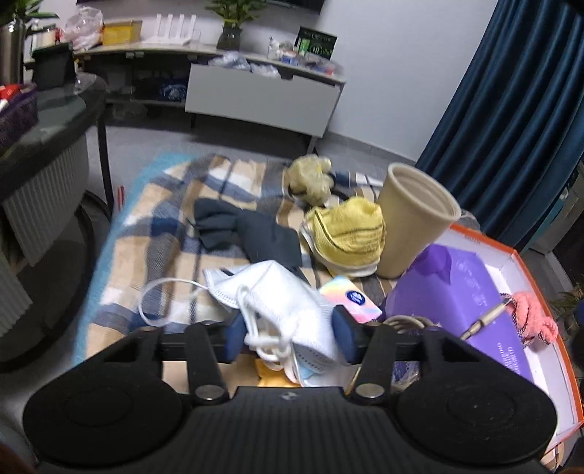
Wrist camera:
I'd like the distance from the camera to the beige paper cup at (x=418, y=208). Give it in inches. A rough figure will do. 9 in
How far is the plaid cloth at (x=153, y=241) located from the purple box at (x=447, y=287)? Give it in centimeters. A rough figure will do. 24 cm
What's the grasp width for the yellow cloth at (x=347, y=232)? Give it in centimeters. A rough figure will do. 7 cm
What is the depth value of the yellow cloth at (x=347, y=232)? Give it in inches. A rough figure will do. 10 in
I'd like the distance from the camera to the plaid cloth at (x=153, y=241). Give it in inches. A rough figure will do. 9 in
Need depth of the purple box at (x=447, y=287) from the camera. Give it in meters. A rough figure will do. 0.16 m
